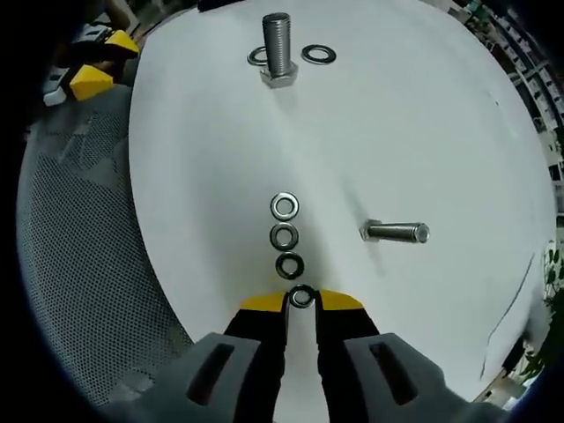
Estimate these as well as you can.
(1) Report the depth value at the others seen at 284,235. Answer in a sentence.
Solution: The others seen at 284,235 sits 0.128 metres from the camera.
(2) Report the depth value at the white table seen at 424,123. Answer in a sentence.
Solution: The z-distance from the camera to the white table seen at 424,123 is 0.136 metres.
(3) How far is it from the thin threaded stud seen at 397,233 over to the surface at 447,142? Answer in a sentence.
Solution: The distance of the thin threaded stud seen at 397,233 from the surface at 447,142 is about 0.145 metres.
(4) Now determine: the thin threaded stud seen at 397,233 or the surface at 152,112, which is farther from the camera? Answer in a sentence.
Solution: When the thin threaded stud seen at 397,233 and the surface at 152,112 are compared by camera distance, the farther is the surface at 152,112.
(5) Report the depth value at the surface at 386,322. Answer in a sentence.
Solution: Looking through the camera, the surface at 386,322 is about 0.121 metres away.
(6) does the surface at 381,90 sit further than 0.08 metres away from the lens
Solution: yes
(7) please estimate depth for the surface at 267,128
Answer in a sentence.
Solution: In camera coordinates, the surface at 267,128 has a depth of 0.135 metres.
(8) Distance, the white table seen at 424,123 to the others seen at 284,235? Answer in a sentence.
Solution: The distance separating the white table seen at 424,123 and the others seen at 284,235 is roughly 0.171 metres.
